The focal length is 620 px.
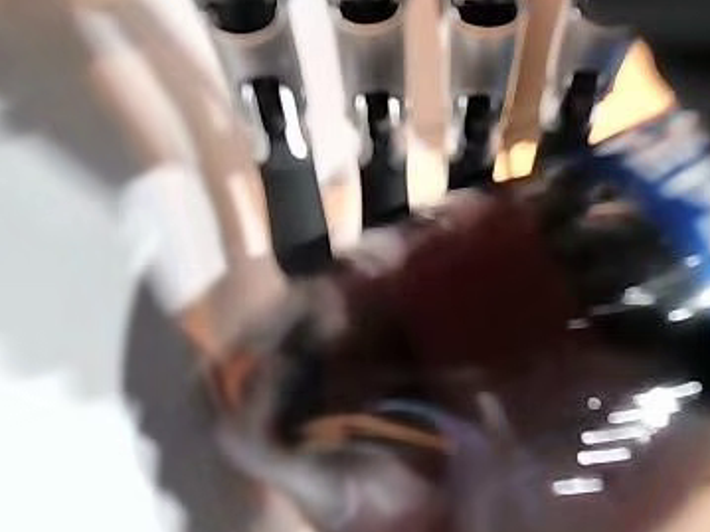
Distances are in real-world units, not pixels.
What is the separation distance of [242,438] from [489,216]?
0.065m

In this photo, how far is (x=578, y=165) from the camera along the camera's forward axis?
0.370 ft

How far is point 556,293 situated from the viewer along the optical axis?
0.337 ft

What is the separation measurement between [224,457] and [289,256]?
0.207 ft

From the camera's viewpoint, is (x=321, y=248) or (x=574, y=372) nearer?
(x=574, y=372)

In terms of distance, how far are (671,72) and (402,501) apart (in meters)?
0.079

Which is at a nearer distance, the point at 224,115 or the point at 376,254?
the point at 376,254

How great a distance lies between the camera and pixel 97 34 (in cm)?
15.6

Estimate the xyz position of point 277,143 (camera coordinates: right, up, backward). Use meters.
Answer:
(-0.015, 0.025, -0.134)

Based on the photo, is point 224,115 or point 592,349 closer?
point 592,349

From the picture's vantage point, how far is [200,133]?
0.586 feet

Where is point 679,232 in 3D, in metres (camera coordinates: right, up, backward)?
(0.052, 0.006, -0.095)

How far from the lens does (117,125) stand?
156 millimetres

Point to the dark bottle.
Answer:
(495, 418)

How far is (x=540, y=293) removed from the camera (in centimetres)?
10.4

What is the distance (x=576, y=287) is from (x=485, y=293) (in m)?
0.016

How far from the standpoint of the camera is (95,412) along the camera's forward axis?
0.462 ft

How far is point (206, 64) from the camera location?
18.3 cm
